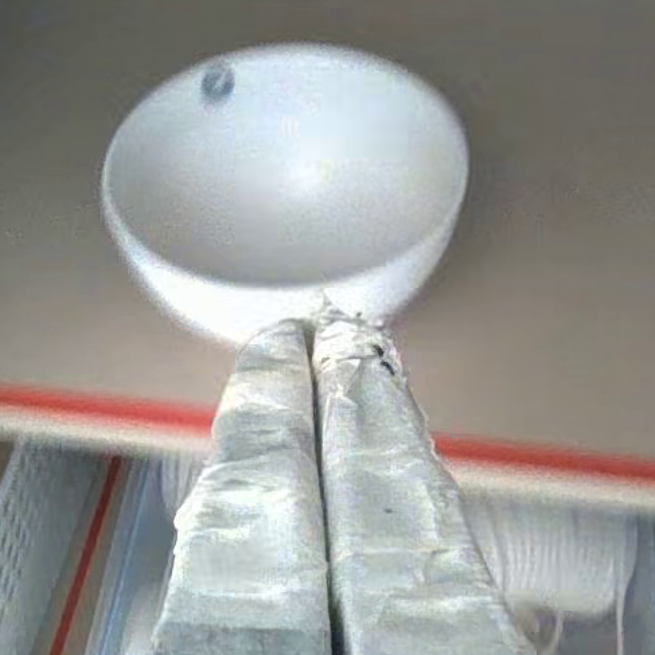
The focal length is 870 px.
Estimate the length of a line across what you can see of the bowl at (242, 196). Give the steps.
Real size ≈ 12.2 cm
Opposite edges: (105, 220), (467, 157)
Size in the image = √((467 - 105)² + (220 - 157)²) = 367 px
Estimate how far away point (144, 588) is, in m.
0.494
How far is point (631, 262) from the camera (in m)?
0.322
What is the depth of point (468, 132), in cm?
37.2
